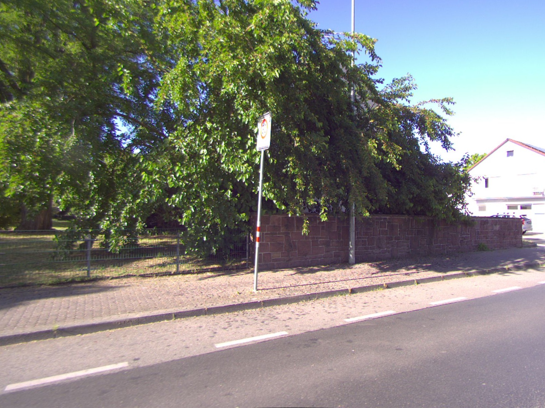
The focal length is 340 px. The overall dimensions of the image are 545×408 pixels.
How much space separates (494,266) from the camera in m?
9.48

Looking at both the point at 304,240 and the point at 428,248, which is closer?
the point at 304,240

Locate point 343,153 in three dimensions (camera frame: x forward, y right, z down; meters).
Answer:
(8.27, 1.79, -1.22)

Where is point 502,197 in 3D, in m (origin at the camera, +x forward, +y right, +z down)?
(32.90, 23.62, -0.68)

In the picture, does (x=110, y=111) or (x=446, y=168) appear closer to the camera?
(x=110, y=111)

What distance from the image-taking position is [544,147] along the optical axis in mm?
34065

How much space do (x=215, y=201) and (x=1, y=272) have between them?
4130 millimetres

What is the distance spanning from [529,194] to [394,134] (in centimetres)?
2997

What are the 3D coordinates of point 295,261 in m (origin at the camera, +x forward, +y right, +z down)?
(9.29, 0.66, 1.53)

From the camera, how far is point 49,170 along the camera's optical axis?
7071 mm

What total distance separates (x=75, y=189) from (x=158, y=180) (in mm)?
1977

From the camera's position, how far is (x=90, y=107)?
863 cm

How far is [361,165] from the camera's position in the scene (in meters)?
7.99

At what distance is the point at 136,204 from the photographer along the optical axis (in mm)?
8642

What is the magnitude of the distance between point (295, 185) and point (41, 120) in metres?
5.49

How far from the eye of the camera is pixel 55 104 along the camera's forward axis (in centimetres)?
774

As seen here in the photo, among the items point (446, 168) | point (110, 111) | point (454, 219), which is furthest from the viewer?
point (454, 219)

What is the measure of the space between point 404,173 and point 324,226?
329 cm

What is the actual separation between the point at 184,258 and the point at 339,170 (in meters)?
4.52

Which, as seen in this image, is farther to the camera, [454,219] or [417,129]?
[454,219]

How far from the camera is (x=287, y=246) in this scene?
30.1 ft

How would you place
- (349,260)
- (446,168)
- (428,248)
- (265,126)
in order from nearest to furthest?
(265,126) → (349,260) → (446,168) → (428,248)

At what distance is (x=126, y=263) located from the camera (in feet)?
26.7
